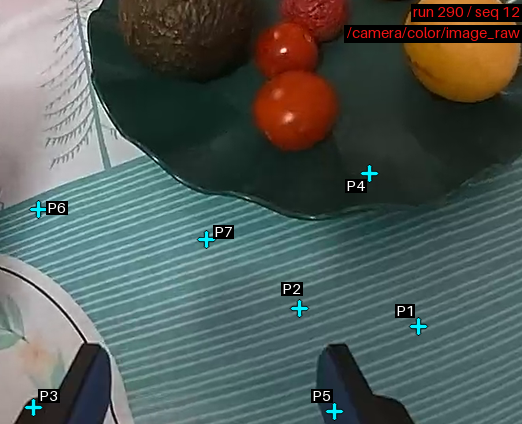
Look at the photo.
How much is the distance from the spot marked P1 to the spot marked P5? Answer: 86 millimeters
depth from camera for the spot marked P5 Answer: 104 millimeters
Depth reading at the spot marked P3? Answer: 86 millimeters
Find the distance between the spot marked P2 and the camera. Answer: 186 millimeters
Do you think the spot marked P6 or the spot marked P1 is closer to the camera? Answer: the spot marked P1
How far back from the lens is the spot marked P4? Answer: 191 millimeters
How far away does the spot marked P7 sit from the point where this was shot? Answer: 201 millimeters
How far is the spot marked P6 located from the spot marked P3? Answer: 151 millimeters
